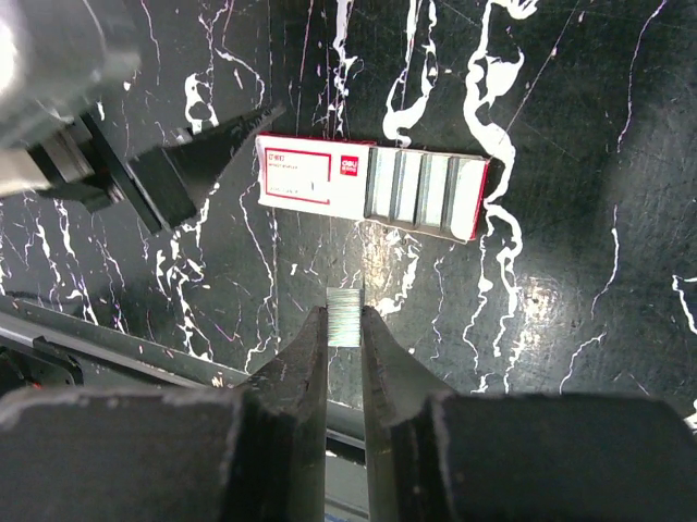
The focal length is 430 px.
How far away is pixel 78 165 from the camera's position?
0.112 m

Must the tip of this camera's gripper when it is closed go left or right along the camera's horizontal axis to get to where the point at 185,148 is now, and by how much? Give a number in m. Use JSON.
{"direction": "left", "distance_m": 0.054}

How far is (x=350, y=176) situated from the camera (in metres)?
0.218

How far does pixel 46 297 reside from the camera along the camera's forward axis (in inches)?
15.62

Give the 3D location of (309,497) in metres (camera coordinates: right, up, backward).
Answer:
(-0.007, -0.038, -0.069)

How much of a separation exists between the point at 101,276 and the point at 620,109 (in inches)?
14.58

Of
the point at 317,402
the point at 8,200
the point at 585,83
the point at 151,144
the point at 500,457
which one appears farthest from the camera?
the point at 8,200

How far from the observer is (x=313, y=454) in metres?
0.073

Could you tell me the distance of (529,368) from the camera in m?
0.221

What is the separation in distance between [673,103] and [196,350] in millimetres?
323

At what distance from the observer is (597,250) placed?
0.626 feet

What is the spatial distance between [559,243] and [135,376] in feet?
1.168

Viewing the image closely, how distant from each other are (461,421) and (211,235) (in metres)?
0.274

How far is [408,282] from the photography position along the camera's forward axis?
0.235 metres

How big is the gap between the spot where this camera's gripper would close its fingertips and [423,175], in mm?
94

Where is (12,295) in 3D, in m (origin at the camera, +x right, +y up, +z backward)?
(-0.340, -0.030, -0.422)

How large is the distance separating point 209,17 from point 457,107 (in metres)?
0.150

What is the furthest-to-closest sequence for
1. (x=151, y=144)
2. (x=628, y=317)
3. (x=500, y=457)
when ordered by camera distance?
(x=151, y=144), (x=628, y=317), (x=500, y=457)

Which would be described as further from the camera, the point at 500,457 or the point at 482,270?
the point at 482,270

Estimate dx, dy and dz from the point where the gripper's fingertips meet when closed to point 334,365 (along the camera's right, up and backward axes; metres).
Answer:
(-0.010, -0.045, -0.126)

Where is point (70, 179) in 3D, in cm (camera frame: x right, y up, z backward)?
(-7.5, 2.3, -11.2)

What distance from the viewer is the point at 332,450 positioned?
301 millimetres

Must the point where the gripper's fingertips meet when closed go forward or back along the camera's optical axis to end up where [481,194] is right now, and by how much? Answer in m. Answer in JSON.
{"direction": "forward", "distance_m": 0.049}

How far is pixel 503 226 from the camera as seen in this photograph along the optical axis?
0.205 metres

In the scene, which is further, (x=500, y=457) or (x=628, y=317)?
(x=628, y=317)

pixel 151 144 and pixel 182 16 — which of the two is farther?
pixel 151 144

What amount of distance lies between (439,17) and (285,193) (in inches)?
4.49
